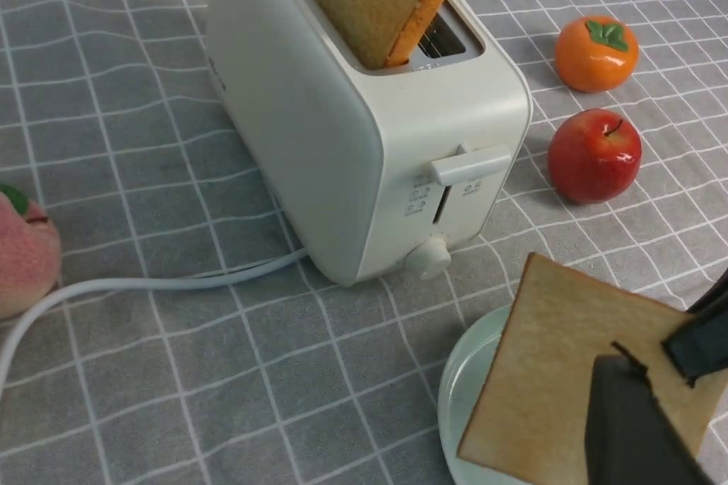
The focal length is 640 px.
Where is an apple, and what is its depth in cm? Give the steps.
Pixel: (594, 154)
Opposite edges: (547, 165), (642, 146)
Size in the image = √((642 − 547)² + (165 − 146)²) = 97 px
Real size ≈ 8.2 cm
Depth = focal length × real size / size in the image = 640 × 8.2 / 97 = 54.1 cm
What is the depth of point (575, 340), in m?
0.342
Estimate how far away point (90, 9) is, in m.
0.514
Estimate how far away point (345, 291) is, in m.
0.448
